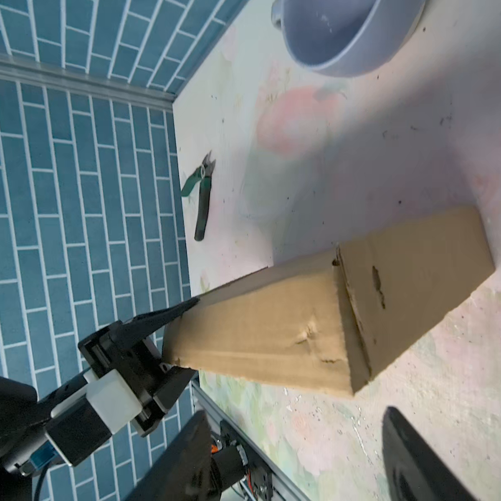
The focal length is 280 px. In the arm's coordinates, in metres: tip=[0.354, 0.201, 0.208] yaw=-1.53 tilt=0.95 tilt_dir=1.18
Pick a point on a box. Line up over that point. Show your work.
Box: at (311, 324)
Where the gripper would land: (336, 396)
Gap right in the picture ≈ -0.016 m
Gap up in the picture ≈ 0.022 m
Picture right, in the arm's axes = (cos(yaw), sin(yaw)) = (cos(-1.53), sin(-1.53)) = (0.041, -0.999)
Picture up, in the arm's axes = (-sin(yaw), cos(yaw)) = (0.999, 0.041)
Move = gap right · picture right + gap up · picture up = -0.016 · (0.041, -0.999) + 0.022 · (0.999, 0.041) = (0.021, 0.017) m
New position = tip + move = (0.354, 0.201) + (0.021, 0.017) = (0.375, 0.218) m
Length of the move = √(0.021² + 0.017²) = 0.027 m
Lined up before the move (within 0.02 m)? 0.027 ≥ 0.02, so no
